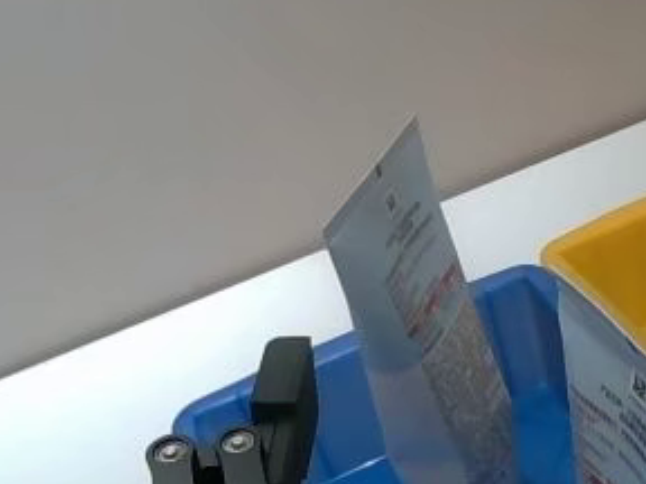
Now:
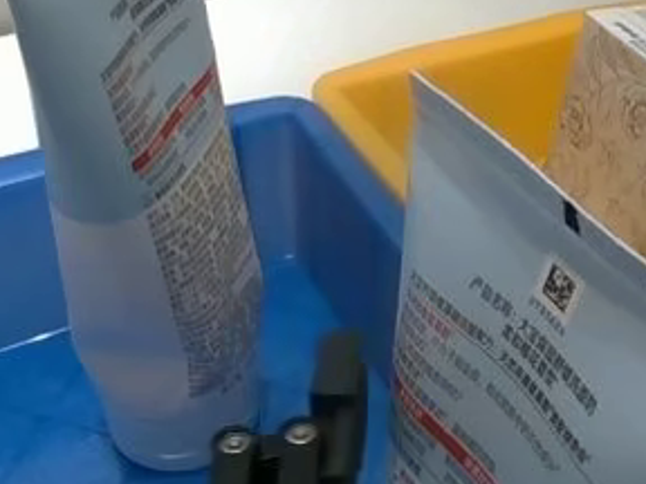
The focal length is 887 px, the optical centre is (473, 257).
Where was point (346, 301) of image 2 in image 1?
hidden
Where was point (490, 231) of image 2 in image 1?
[594, 348]
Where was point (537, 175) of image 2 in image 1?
[604, 313]
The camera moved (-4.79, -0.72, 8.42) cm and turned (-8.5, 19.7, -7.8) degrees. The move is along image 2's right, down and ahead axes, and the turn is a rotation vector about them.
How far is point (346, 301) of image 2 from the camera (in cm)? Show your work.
Same point in image 1: hidden, so can't triangulate
Depth by eye ≈ 29.4 cm
